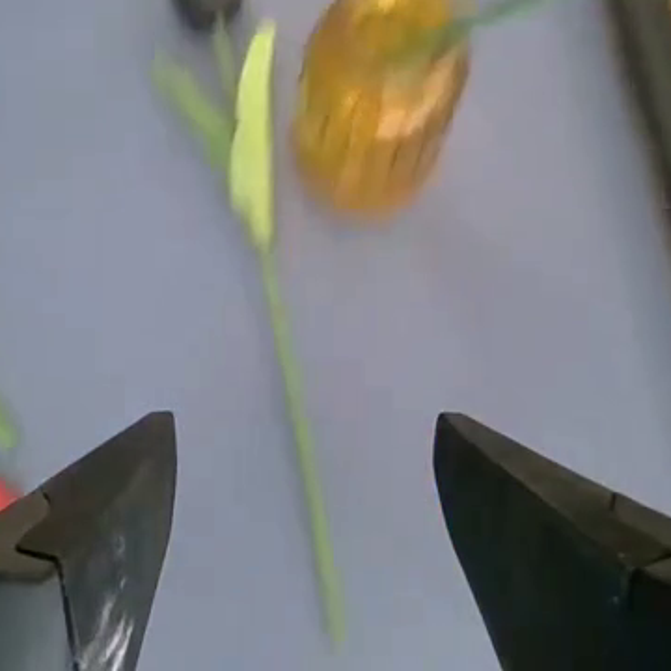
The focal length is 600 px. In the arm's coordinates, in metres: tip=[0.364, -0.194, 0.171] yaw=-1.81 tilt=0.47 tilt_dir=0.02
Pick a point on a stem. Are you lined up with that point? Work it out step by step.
Stem: at (304, 440)
Spot straight below the gripper: (324, 412)
Gap right in the image ~ -0.008 m
Gap up in the image ~ -0.013 m
Image right, in the arm's axes = (cos(yaw), sin(yaw)) = (cos(-1.81), sin(-1.81)) = (-0.237, -0.972)
Image up, in the arm's axes = (-sin(yaw), cos(yaw)) = (0.972, -0.237)
Move = gap right * image right + gap up * image up = -0.008 * (-0.237, -0.972) + (-0.013) * (0.972, -0.237) = (-0.011, 0.011) m
Target = tip + move = (0.364, -0.194) + (-0.011, 0.011) = (0.353, -0.183) m
Length of the move = sqrt((-0.011)**2 + 0.011**2) = 0.016 m
Lined up (within 0.02 m)? 0.016 < 0.02, so yes
